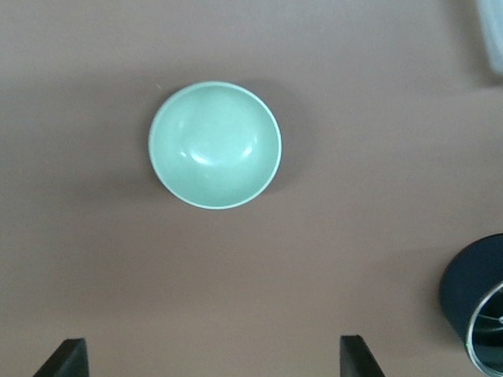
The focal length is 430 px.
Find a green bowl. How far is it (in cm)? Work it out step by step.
Location: (215, 146)
Edges: (149, 145), (281, 145)
Span in pixels = 281 - 149 = 132 px
Real span ≈ 14.3 cm
Distance = focal length × real span / span in pixels = 430 × 14.3 / 132 = 46.6 cm
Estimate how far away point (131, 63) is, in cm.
45.7
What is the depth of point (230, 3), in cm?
43.7
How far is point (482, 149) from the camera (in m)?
0.496
